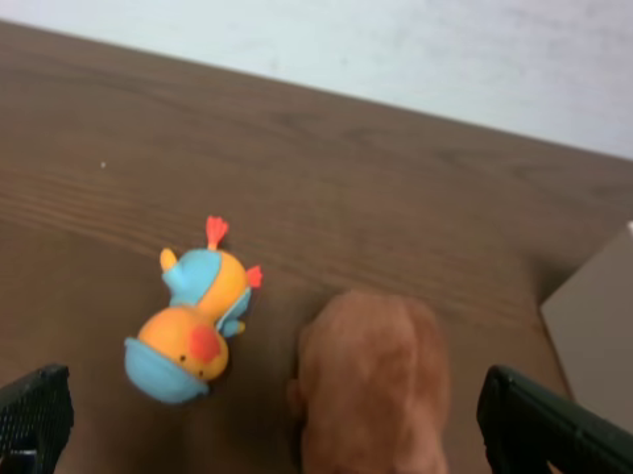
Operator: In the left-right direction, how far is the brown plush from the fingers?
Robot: Approximately 1.8 inches right.
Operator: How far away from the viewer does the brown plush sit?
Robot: Roughly 7.7 inches from the viewpoint.
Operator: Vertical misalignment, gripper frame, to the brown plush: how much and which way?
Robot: Looks like 3.0 inches down.
